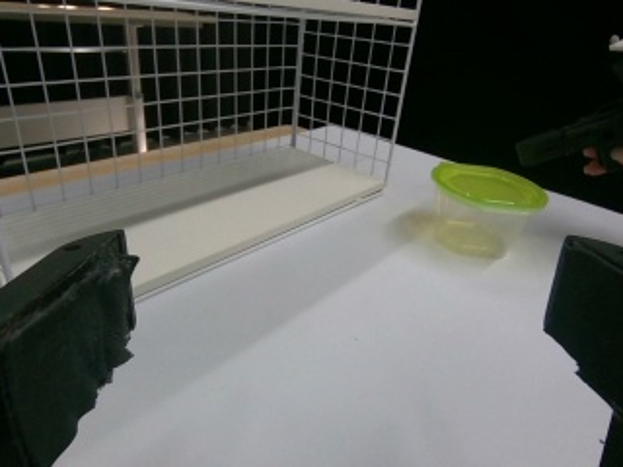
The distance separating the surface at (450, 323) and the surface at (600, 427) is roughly 10.3 cm.
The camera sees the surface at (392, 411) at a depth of 23.7 cm.
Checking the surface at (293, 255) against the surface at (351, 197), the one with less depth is the surface at (293, 255).
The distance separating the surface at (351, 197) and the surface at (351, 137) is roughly 29.2 cm.
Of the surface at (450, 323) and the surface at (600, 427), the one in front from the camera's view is the surface at (600, 427).
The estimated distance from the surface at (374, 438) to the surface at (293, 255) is 18.1 cm.
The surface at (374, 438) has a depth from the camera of 22.1 cm.
